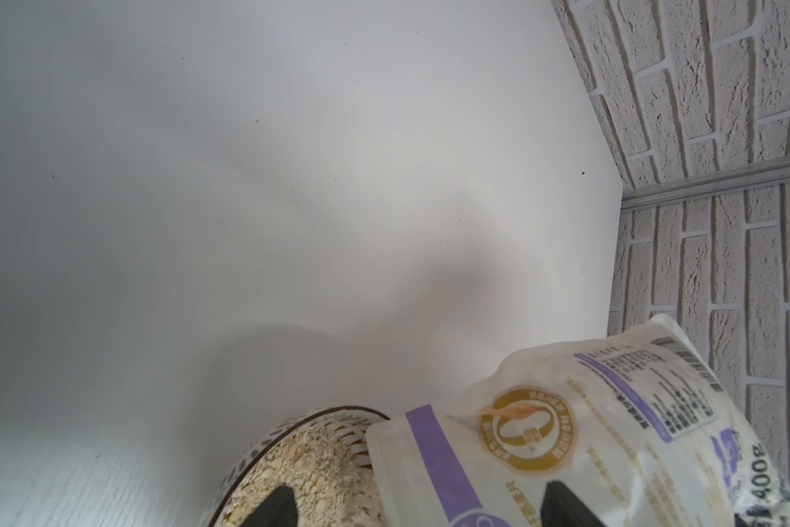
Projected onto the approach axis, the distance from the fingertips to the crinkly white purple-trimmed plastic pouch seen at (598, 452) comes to 3.5 cm.
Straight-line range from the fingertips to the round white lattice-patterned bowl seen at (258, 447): 7.7 cm.
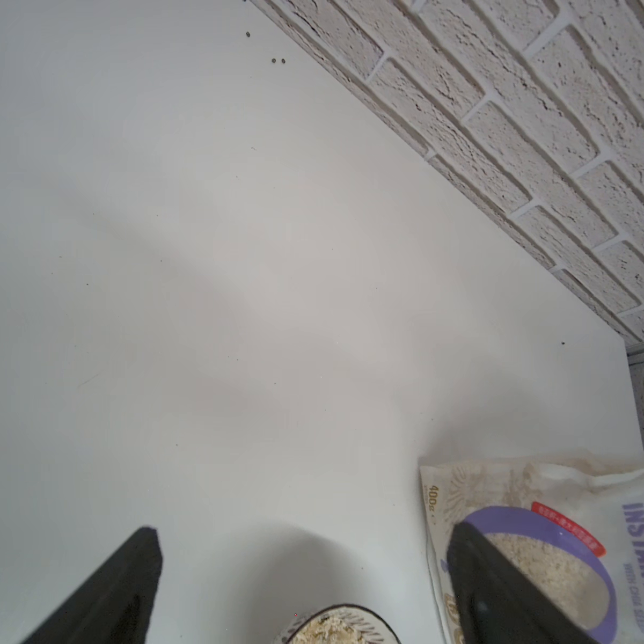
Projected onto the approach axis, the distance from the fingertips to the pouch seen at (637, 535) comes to 8.4 cm.
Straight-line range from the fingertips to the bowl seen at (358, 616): 17.7 cm.
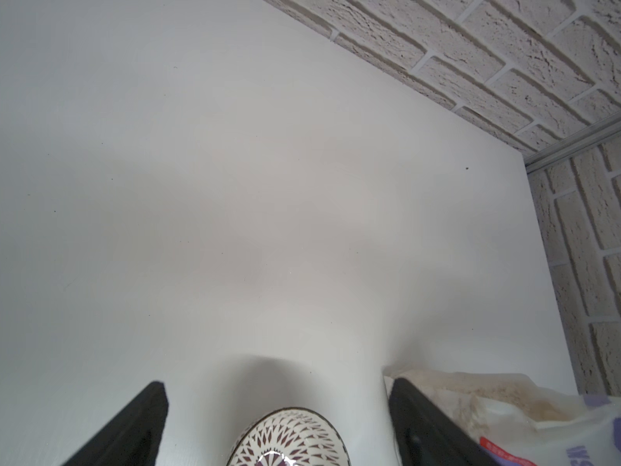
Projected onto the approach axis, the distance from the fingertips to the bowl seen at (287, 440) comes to 7.0 cm.
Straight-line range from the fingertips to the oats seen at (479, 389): 24.9 cm.
